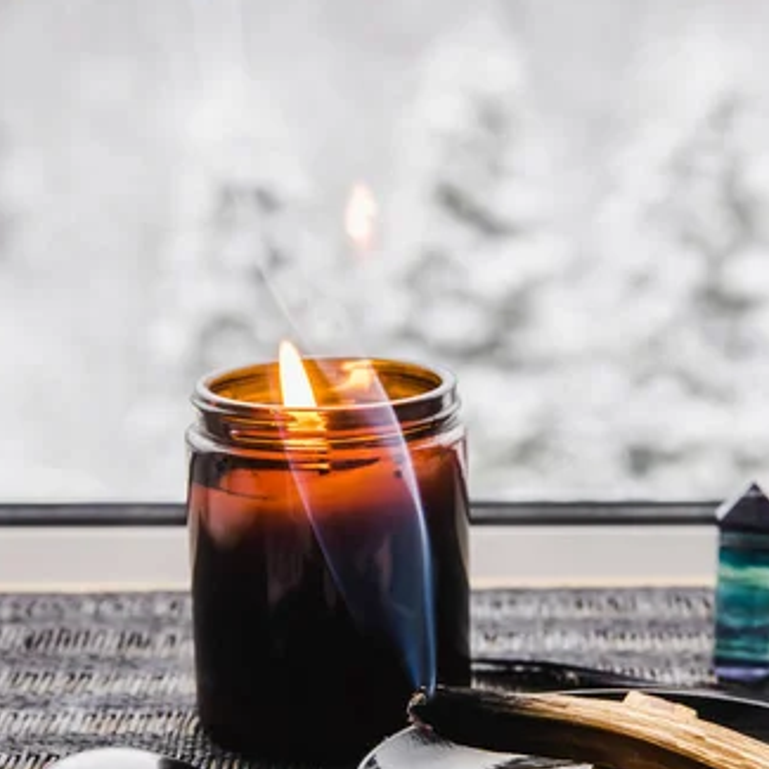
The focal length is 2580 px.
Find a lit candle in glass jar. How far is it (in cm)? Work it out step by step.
Position in the image: (325, 552)
Endpoints: (311, 755), (344, 358)
Span in pixels = √((344 - 311)² + (755 - 358)²) = 398 px
True span ≈ 10.2 cm
Depth = focal length × true span / span in pixels = 2580 × 10.2 / 398 = 66.1 cm
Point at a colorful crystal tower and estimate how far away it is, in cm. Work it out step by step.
Position in the image: (751, 585)
Endpoints: (748, 680), (755, 483)
Span in pixels = √((755 - 748)² + (680 - 483)²) = 197 px
True span ≈ 5.5 cm
Depth = focal length × true span / span in pixels = 2580 × 5.5 / 197 = 72.0 cm
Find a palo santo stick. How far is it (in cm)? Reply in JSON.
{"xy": [661, 758], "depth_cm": 59.6}
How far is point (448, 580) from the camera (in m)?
0.673
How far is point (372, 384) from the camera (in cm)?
68.7
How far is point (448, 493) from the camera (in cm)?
66.8
